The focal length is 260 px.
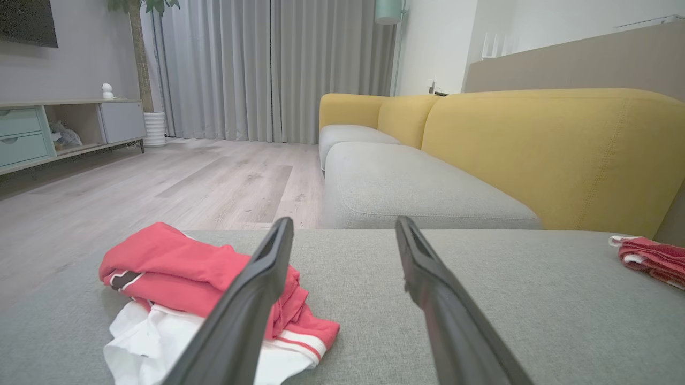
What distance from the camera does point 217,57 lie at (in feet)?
10.32

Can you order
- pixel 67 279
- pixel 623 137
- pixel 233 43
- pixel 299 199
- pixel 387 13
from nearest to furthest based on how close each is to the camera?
pixel 67 279 < pixel 623 137 < pixel 299 199 < pixel 387 13 < pixel 233 43

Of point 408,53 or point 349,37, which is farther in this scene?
point 349,37

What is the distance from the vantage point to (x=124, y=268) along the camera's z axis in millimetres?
244

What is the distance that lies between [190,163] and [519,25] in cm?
264.0

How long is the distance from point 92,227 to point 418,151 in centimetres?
161.1

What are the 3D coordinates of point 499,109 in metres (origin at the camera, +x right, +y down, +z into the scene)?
(0.599, -0.366, 0.992)

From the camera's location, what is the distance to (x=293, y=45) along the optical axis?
320.2 cm

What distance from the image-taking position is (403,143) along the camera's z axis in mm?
1916

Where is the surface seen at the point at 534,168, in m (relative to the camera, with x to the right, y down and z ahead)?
(0.591, -0.112, 0.795)

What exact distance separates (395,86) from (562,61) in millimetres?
2363

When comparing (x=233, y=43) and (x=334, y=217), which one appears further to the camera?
(x=233, y=43)

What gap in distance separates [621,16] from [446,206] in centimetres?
129.4

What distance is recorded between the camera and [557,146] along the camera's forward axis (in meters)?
0.72

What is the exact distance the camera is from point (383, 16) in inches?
108.72

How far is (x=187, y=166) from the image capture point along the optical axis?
2.12 metres

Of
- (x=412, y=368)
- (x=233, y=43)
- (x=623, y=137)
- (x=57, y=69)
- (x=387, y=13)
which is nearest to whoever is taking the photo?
(x=412, y=368)

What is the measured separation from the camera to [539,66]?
1.17 m

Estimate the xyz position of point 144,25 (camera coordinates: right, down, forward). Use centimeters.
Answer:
(-223.7, -201.3, 281.6)

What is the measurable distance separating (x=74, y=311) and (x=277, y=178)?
5.820 ft

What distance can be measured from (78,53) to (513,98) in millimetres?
3133

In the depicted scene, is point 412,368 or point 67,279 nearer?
point 412,368

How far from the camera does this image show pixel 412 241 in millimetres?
91
